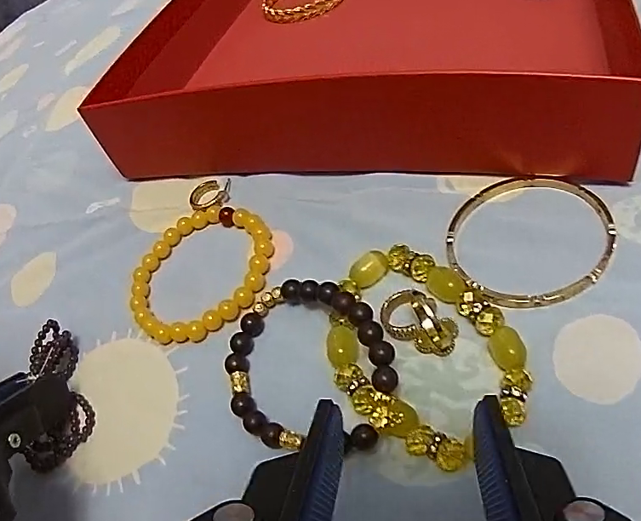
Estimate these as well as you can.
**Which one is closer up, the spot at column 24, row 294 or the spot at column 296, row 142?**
The spot at column 296, row 142.

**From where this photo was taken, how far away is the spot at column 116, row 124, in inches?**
About 8.9 in.

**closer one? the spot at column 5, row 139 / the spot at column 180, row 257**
The spot at column 180, row 257.

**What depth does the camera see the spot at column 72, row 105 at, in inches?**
About 13.7 in.

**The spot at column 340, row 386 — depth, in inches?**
About 6.5 in.

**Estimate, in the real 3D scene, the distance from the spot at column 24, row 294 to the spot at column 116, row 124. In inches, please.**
About 3.9 in.

